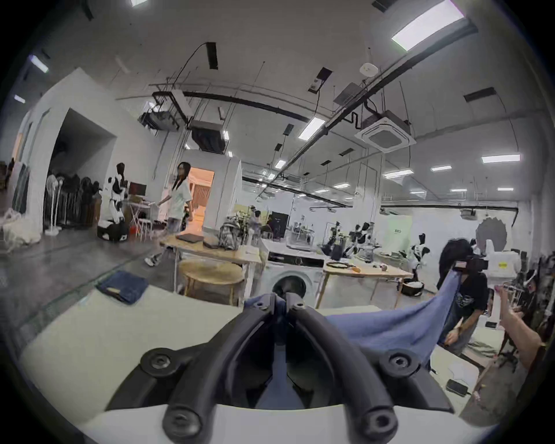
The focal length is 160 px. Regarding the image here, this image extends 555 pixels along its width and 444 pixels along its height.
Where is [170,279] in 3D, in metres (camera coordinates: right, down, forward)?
(-1.534, 0.814, 1.958)

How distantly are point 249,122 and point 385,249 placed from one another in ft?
25.072

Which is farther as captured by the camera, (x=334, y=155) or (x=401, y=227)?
(x=334, y=155)

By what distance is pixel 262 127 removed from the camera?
6982mm

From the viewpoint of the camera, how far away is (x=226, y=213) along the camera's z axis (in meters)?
6.026

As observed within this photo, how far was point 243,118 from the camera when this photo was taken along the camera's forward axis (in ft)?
20.992

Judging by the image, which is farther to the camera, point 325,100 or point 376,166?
point 376,166

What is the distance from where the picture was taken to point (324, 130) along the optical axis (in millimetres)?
3803

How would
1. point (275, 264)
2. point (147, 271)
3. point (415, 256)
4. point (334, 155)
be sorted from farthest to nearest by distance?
1. point (334, 155)
2. point (415, 256)
3. point (147, 271)
4. point (275, 264)

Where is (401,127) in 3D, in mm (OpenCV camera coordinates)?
(2369, -1815, 2224)

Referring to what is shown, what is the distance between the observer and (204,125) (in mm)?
4204

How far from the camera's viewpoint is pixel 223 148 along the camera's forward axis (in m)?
5.601

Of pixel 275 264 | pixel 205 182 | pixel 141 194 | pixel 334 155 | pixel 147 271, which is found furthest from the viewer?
pixel 334 155

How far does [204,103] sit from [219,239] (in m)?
6.215

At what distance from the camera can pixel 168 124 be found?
4022mm

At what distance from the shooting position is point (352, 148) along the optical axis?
7.003 metres

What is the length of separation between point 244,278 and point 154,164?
220.46 inches

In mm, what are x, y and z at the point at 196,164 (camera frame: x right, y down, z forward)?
(-3155, -2239, 5625)

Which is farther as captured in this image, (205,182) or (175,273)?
(205,182)

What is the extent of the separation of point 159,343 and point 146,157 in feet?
19.789

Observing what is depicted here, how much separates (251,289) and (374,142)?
3.784 meters

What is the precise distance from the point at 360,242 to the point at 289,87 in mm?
5242

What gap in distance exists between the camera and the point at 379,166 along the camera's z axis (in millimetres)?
6429
